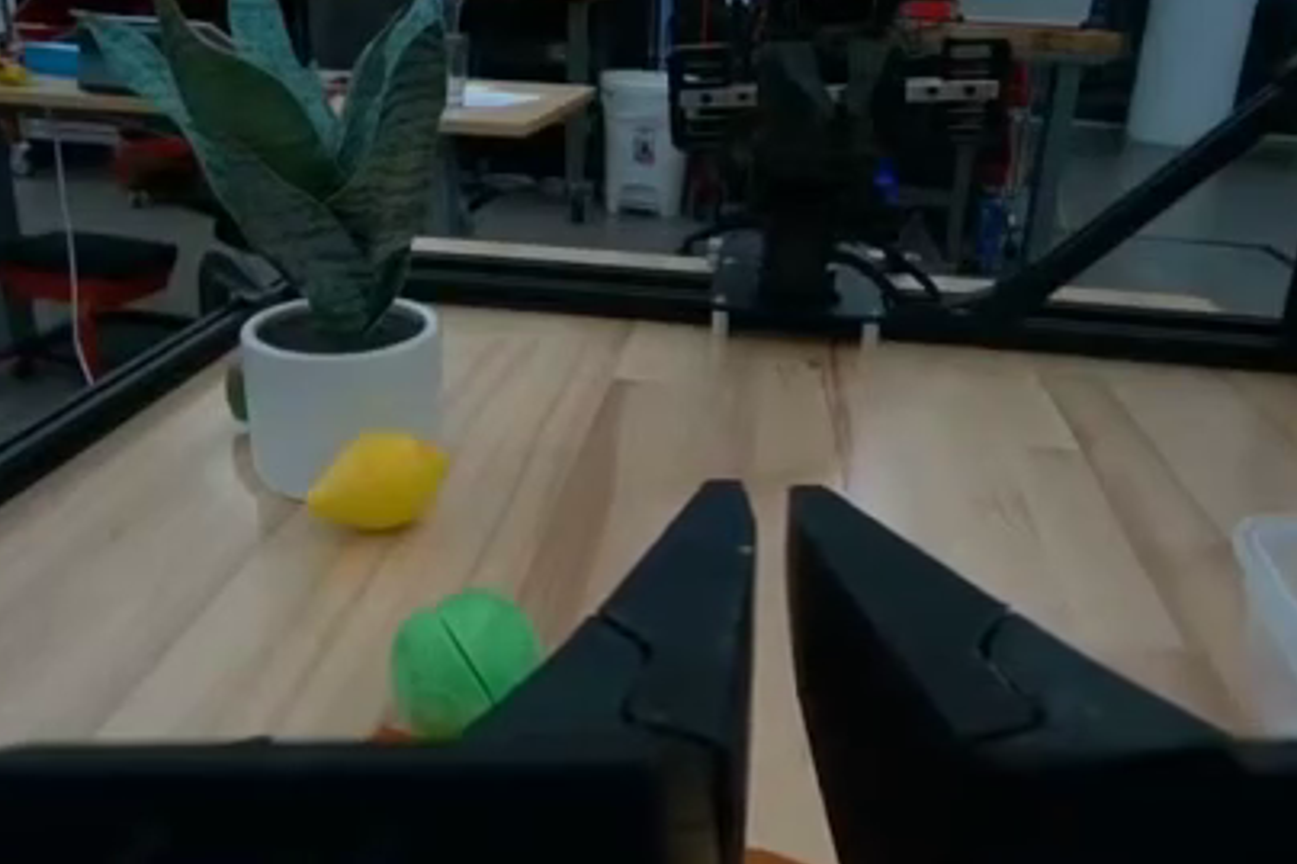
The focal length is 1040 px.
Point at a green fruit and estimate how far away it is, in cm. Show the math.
Location: (463, 653)
Opposite edges: (395, 708), (516, 607)
Size in the image = √((516 − 395)² + (708 − 607)²) = 158 px
Actual size ≈ 4.9 cm
Distance = focal length × actual size / size in the image = 1040 × 4.9 / 158 = 32.3 cm
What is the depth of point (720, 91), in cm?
57.8
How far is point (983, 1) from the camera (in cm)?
229.7
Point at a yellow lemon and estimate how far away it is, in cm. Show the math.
Location: (380, 483)
Opposite edges: (354, 527), (400, 435)
Size in the image = √((400 − 354)² + (527 − 435)²) = 103 px
Actual size ≈ 4.4 cm
Distance = focal length × actual size / size in the image = 1040 × 4.4 / 103 = 44.4 cm
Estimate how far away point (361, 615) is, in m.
0.411
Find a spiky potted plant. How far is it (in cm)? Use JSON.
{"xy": [316, 171], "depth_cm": 44.4}
